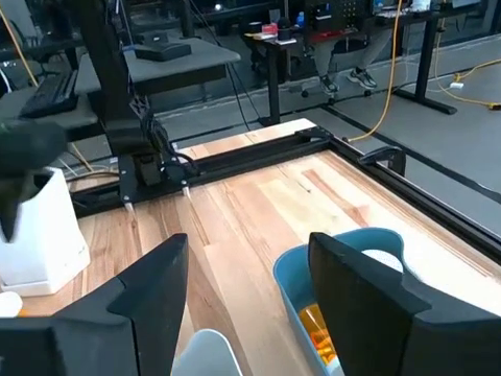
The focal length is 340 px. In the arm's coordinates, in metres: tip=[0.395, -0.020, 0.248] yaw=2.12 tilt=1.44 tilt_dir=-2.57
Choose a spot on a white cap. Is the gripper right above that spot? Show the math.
White cap: pixel (3, 304)
Going straight down, the gripper lands: below the image
Error right in the image ≈ -0.279 m
Error up in the image ≈ 0.172 m
Image right, in the arm's axes = (cos(yaw), sin(yaw)) = (cos(2.12), sin(2.12)) = (-0.522, 0.853)
Image up, in the arm's axes = (-sin(yaw), cos(yaw)) = (-0.853, -0.522)
Move = error right × image right + error up × image up = -0.279 × (-0.522, 0.853) + 0.172 × (-0.853, -0.522) = (-0.001, -0.328) m
Target = tip + move = (0.395, -0.020) + (-0.001, -0.328) = (0.394, -0.348) m
Distance to move = √((-0.001)² + (-0.328)²) = 0.328 m
Lined up (within 0.02 m)? 0.328 ≥ 0.02, so no
